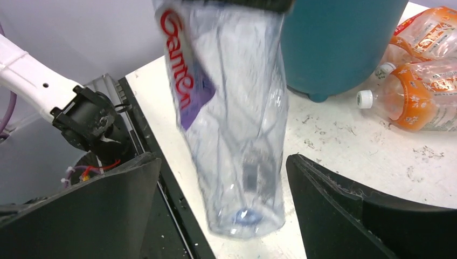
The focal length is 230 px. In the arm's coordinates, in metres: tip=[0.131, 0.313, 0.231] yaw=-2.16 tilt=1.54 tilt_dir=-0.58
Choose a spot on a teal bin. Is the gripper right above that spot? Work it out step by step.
Teal bin: pixel (338, 32)
Going straight down, the gripper lands at: (259, 241)
Gap right in the image ≈ 0.144 m
Gap up in the image ≈ 0.224 m
Image right, in the arm's axes = (cos(yaw), sin(yaw)) = (cos(-2.16), sin(-2.16)) = (-0.556, -0.831)
Image up, in the arm's axes = (-sin(yaw), cos(yaw)) = (0.831, -0.556)
Move = gap right × image right + gap up × image up = 0.144 × (-0.556, -0.831) + 0.224 × (0.831, -0.556) = (0.106, -0.244) m
Target = tip + move = (0.131, 0.313) + (0.106, -0.244) = (0.237, 0.069) m
Distance to move = √(0.106² + (-0.244)²) = 0.266 m
Lined up (within 0.02 m)? 0.266 ≥ 0.02, so no
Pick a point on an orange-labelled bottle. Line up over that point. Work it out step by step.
Orange-labelled bottle: pixel (413, 100)
Going straight down, the gripper lands at: (259, 241)
Gap right in the image ≈ 0.246 m
Gap up in the image ≈ 0.165 m
Image right, in the arm's axes = (cos(yaw), sin(yaw)) = (cos(-2.16), sin(-2.16)) = (-0.556, -0.831)
Image up, in the arm's axes = (-sin(yaw), cos(yaw)) = (0.831, -0.556)
Move = gap right × image right + gap up × image up = 0.246 × (-0.556, -0.831) + 0.165 × (0.831, -0.556) = (0.000, -0.296) m
Target = tip + move = (0.131, 0.313) + (0.000, -0.296) = (0.131, 0.017) m
Distance to move = √(0.000² + (-0.296)²) = 0.296 m
Lined up before moving (within 0.02 m)? 0.296 ≥ 0.02, so no
